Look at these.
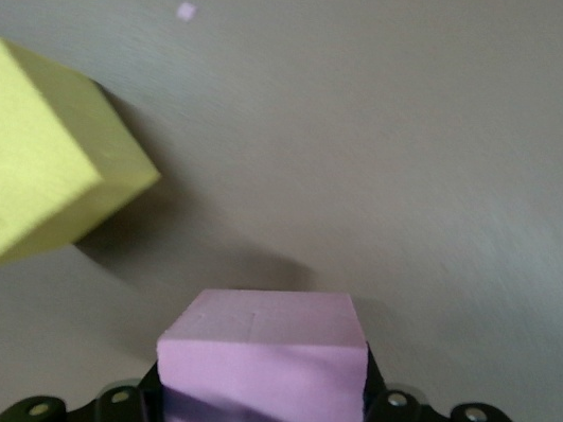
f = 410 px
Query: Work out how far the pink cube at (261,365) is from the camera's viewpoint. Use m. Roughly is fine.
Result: 0.12 metres
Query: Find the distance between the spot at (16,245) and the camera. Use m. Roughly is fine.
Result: 0.15 metres
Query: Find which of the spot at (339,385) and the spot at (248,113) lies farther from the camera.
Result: the spot at (248,113)
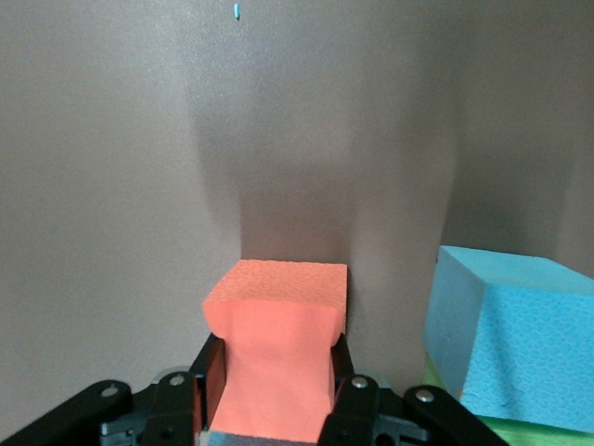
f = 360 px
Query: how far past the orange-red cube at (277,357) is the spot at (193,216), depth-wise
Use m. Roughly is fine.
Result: 0.05 metres
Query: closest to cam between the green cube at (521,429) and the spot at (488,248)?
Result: the green cube at (521,429)
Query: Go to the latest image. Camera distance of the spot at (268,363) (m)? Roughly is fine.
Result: 0.14 metres
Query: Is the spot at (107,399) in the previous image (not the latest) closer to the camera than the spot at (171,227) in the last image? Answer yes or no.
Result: yes
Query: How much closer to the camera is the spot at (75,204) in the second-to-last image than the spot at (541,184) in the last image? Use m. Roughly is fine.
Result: 0.04 metres
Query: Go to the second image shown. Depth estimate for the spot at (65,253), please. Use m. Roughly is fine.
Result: 0.20 metres
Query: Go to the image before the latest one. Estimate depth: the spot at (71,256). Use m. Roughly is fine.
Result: 0.21 metres
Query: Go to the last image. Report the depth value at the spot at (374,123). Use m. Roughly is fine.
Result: 0.18 metres
